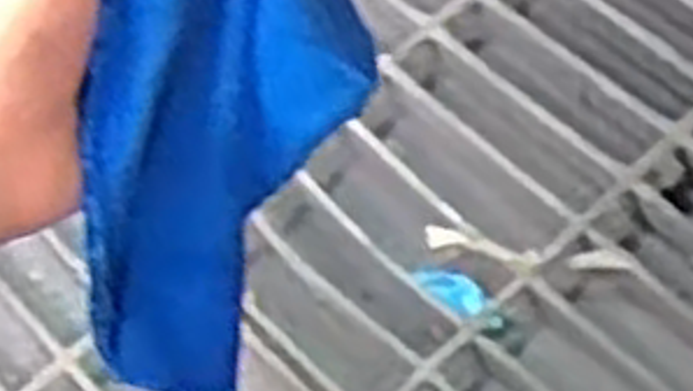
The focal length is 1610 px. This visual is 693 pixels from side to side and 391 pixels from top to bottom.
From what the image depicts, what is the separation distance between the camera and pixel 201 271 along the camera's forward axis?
20.47 inches

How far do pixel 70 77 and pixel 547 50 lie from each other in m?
0.603

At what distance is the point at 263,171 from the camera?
51.7 cm

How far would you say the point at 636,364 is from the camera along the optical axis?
0.914 metres

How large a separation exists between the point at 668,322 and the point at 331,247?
0.220m

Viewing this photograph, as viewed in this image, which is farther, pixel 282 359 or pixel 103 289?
pixel 282 359

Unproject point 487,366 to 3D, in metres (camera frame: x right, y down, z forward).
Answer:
(0.081, 0.098, 0.932)

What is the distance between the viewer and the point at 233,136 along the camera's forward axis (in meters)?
0.509

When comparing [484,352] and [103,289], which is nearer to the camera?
[103,289]

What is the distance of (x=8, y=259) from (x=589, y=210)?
372 millimetres

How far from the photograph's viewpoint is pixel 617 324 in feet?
3.046

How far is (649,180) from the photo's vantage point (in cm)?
95.7

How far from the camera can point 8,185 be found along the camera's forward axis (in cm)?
47.7

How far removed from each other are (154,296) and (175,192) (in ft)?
0.113

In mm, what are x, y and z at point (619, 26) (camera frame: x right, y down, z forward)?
(177, -109, 1034)

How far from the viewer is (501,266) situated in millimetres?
978

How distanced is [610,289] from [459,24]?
22.8cm

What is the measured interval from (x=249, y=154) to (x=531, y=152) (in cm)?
53.3

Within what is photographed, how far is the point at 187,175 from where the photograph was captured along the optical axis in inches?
20.02

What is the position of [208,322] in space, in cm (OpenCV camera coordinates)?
(-4.5, 4.1, 52.6)
